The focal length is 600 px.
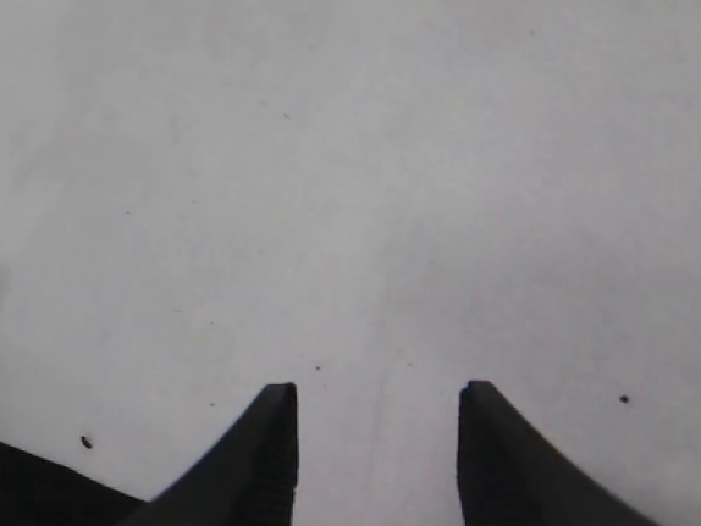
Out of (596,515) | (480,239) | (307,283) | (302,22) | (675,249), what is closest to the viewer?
(596,515)

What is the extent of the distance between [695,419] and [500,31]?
130 millimetres

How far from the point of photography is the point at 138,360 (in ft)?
0.84

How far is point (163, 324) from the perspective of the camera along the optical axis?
0.25 metres

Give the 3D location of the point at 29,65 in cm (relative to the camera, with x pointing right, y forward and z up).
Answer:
(-18.1, 34.7, 11.2)

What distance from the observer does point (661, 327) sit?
0.16 m

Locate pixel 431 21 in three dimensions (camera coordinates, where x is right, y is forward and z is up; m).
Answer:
(0.029, 0.211, 0.086)

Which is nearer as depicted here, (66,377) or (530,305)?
(530,305)

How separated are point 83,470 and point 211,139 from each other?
0.486 ft

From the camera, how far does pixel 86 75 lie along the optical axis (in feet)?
1.04

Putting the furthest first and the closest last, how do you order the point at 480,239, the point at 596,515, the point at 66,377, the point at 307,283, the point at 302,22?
the point at 66,377
the point at 302,22
the point at 307,283
the point at 480,239
the point at 596,515

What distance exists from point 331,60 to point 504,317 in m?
0.12

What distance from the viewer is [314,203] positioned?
22.4 centimetres

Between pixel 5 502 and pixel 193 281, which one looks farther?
pixel 5 502

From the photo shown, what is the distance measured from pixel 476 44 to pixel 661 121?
0.216 ft

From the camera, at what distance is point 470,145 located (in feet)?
0.64

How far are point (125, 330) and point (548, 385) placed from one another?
0.588 feet

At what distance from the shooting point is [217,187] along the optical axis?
0.825 feet

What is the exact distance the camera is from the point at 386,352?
7.76 inches

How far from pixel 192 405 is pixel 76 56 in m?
0.20

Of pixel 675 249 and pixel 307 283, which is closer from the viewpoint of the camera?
pixel 675 249

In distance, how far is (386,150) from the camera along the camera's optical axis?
0.694 ft

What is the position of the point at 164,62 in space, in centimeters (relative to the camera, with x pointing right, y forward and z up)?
(-8.7, 28.5, 9.4)
